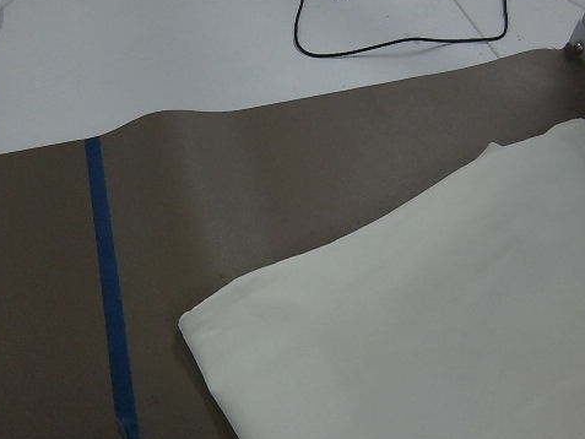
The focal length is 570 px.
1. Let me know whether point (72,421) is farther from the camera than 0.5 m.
No.
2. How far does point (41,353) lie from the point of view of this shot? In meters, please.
Depth: 0.298 m.
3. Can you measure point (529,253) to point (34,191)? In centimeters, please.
approx 30.7 cm
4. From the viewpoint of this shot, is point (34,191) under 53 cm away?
Yes.
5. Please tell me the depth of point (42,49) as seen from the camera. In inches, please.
I'd estimate 24.3 in.
